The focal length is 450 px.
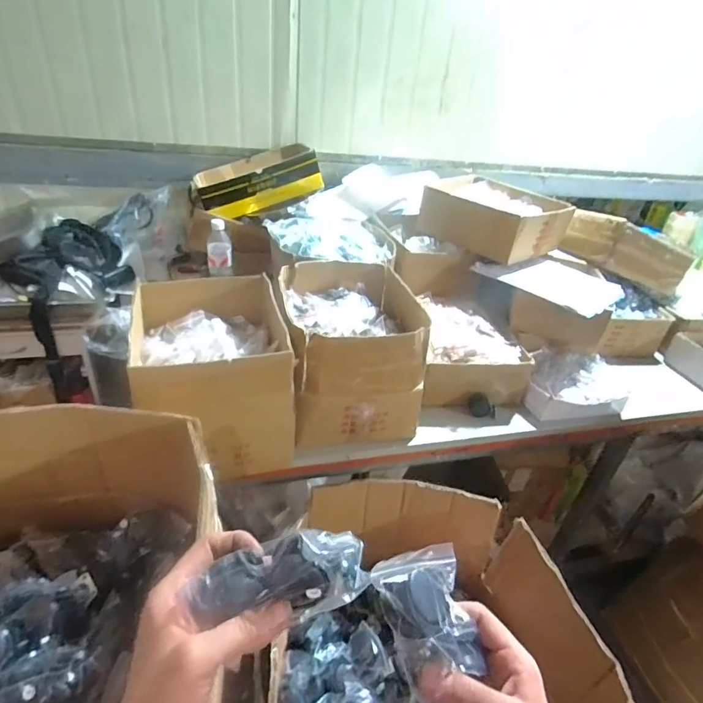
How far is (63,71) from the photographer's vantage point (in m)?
1.240

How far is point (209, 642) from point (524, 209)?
1274mm

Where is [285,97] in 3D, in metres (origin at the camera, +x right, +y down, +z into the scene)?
(-0.202, -0.779, 1.391)

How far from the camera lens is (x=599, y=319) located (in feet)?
3.235

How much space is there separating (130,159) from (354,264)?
847 millimetres

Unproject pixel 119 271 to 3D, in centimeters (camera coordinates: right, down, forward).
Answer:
(-65.1, -22.4, 127.2)

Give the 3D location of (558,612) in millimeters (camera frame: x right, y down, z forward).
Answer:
(309, 391, 678)

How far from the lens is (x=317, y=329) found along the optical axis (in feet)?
2.940

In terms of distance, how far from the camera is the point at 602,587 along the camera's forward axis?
4.248 feet

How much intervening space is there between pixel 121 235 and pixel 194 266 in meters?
0.239

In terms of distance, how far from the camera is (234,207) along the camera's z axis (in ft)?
4.169

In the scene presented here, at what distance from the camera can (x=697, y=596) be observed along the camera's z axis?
1051 millimetres

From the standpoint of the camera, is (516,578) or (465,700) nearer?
(465,700)

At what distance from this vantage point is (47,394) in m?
1.308

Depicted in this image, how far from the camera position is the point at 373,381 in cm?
79.8

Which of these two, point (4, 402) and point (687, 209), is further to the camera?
point (687, 209)

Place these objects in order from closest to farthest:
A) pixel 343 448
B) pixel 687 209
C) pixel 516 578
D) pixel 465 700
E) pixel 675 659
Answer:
pixel 465 700 → pixel 516 578 → pixel 343 448 → pixel 675 659 → pixel 687 209

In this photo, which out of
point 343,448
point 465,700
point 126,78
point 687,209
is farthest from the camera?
point 687,209

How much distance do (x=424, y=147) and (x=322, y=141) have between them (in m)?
0.371

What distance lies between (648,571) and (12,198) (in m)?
2.038

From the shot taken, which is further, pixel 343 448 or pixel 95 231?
pixel 95 231

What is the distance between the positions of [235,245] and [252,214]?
11.0cm

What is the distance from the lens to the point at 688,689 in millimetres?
1137
